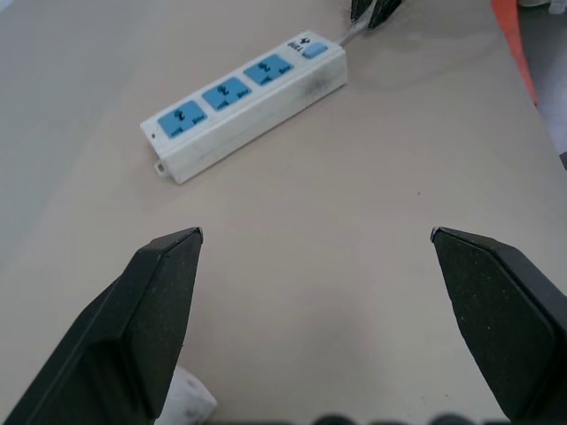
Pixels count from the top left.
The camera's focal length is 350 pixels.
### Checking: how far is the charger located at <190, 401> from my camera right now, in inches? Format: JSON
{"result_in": 6}

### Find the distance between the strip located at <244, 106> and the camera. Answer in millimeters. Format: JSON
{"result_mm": 264}

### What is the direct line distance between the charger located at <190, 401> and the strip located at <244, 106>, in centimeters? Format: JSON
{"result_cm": 20}

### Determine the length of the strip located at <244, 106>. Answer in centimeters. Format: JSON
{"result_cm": 17}

